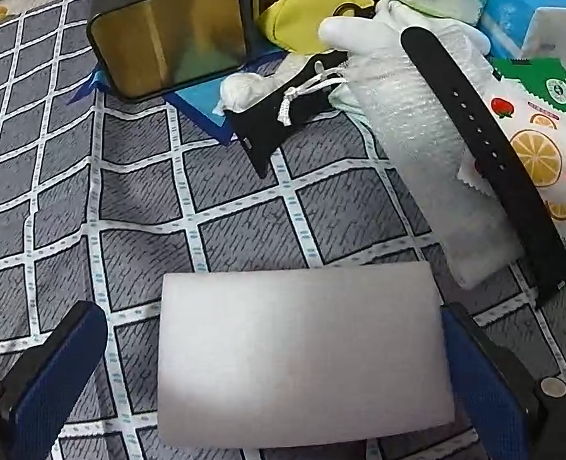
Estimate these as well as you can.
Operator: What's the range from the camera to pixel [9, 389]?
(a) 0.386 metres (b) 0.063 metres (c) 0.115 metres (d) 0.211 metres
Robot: b
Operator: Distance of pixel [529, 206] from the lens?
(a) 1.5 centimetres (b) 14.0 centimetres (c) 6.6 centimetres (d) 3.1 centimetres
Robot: b
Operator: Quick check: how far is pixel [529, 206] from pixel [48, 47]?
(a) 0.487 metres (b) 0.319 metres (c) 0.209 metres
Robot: b
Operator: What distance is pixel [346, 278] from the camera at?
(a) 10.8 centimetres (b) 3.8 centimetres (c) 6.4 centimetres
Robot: a
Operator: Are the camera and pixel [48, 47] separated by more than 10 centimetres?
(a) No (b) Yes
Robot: b
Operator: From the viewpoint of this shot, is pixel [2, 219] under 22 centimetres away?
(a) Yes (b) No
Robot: a
